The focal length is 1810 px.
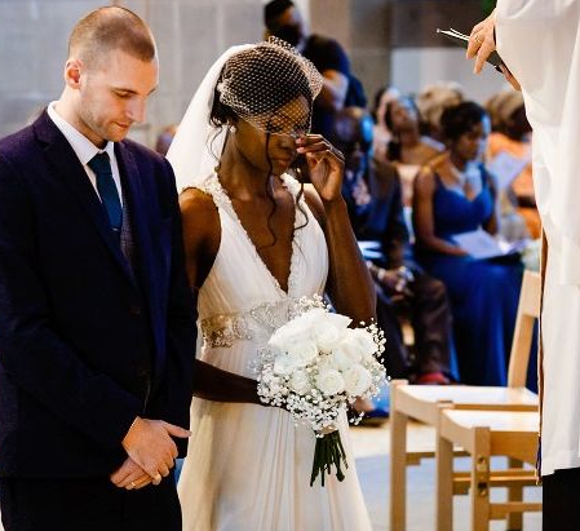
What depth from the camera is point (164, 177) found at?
445 centimetres

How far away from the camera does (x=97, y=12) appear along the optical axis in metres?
4.32

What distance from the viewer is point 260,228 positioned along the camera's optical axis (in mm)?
4810

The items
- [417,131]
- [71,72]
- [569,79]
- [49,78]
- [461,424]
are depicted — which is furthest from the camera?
[417,131]

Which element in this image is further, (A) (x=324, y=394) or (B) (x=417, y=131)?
(B) (x=417, y=131)

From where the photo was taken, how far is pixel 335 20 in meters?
16.7

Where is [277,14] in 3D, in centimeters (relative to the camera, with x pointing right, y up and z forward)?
(-8, 162, 1181)

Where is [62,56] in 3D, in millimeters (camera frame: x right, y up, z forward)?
(-1224, 1126, 9838)

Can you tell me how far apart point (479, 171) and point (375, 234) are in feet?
2.60

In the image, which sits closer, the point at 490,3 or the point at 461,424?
the point at 461,424

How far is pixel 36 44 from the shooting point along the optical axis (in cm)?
987

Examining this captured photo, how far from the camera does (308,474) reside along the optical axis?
4758 millimetres

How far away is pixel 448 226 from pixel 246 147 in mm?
6048

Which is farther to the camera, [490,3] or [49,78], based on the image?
[490,3]

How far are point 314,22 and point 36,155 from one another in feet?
41.2

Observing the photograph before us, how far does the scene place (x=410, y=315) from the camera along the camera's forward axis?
10608mm

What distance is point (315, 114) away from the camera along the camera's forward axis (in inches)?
414

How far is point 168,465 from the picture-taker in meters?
4.21

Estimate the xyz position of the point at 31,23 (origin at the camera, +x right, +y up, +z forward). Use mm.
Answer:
(-1391, 1300, 9848)

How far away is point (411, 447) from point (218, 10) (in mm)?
2639

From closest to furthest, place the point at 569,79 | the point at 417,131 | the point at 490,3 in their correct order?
the point at 569,79 → the point at 417,131 → the point at 490,3

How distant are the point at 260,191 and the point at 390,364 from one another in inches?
209

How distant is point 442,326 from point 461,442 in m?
4.14
